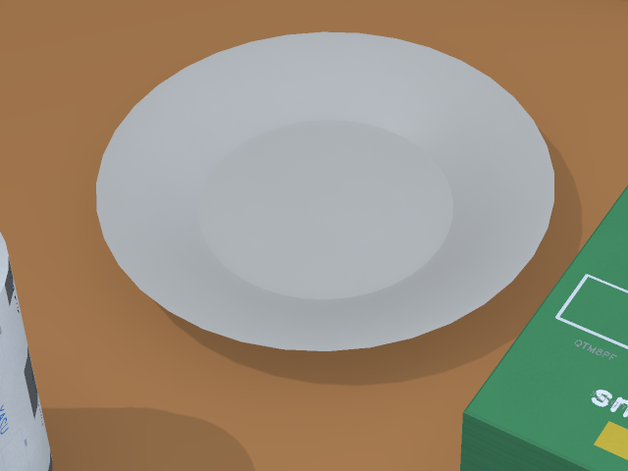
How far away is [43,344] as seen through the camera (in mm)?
659

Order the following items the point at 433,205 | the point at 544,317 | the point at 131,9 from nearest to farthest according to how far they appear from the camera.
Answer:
the point at 544,317 → the point at 433,205 → the point at 131,9

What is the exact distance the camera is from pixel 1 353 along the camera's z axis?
542mm

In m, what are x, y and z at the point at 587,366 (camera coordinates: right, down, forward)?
(0.084, 0.040, 0.556)

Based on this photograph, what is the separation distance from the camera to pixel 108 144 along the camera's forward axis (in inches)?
27.74

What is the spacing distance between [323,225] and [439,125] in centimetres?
6.8

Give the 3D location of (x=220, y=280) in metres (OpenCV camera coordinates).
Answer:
(-0.034, 0.016, 0.668)

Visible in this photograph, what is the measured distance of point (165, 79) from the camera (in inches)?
29.90

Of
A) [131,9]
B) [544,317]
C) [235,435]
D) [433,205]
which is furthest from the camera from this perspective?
[131,9]

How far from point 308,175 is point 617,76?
141 mm

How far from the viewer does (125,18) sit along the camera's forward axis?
31.06 inches

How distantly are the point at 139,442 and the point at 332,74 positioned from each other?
190 mm

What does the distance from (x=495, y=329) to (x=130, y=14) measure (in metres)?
0.236

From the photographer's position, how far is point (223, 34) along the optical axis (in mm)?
779

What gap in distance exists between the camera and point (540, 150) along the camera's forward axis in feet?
2.282

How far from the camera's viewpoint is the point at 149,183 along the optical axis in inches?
27.48

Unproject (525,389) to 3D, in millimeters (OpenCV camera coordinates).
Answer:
(64, 46, 550)

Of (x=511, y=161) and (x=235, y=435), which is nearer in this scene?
(x=235, y=435)

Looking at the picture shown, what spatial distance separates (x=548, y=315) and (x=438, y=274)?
9.9cm

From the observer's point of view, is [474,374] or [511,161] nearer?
[474,374]

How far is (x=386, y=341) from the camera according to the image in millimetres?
630

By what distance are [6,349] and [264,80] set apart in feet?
0.747

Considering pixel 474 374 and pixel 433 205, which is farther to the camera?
pixel 433 205
